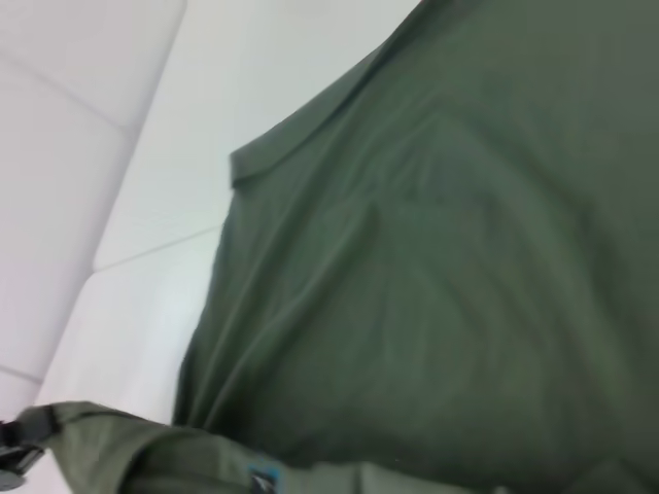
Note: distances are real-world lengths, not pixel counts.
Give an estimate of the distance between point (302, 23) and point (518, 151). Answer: 40.5 cm
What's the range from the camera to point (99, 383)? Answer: 70.2 cm
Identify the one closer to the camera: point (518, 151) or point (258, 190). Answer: Point (518, 151)
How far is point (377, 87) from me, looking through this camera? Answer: 53.1 cm
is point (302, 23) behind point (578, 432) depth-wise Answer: Yes
